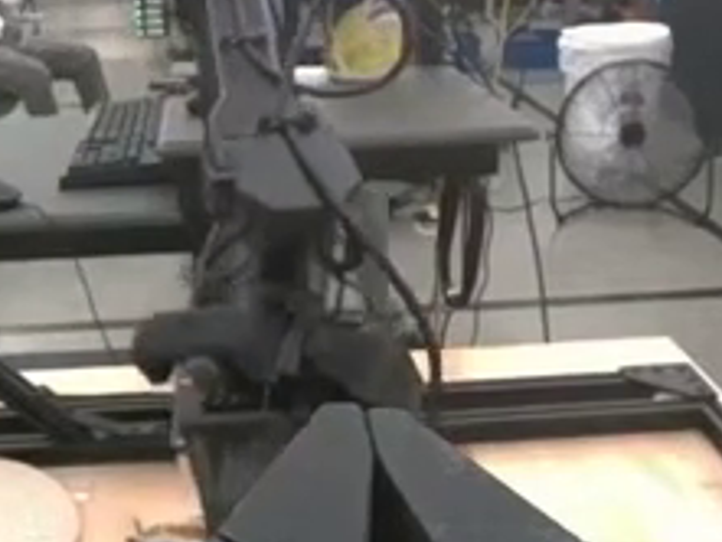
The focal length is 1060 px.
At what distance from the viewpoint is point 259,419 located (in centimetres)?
53.0

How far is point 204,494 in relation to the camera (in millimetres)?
554

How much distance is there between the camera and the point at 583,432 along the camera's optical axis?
33.31 inches

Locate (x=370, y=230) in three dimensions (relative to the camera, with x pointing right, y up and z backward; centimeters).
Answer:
(0.3, 2.1, -55.2)

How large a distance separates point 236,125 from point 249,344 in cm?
12.8

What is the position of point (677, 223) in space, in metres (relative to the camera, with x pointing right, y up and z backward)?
(1.122, 0.171, -3.916)

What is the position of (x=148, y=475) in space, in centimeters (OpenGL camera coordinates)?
(-16.3, -15.5, -79.2)

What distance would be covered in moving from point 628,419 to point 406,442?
0.791 meters

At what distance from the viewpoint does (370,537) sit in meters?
0.082

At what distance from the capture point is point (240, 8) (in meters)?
0.664

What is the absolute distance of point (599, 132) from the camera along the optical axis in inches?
159.62

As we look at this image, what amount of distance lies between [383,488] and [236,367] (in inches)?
17.35

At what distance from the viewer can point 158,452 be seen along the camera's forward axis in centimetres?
82.3

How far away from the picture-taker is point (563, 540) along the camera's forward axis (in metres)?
0.076

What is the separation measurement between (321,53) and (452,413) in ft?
2.848

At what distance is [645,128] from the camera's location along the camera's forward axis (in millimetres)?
4065
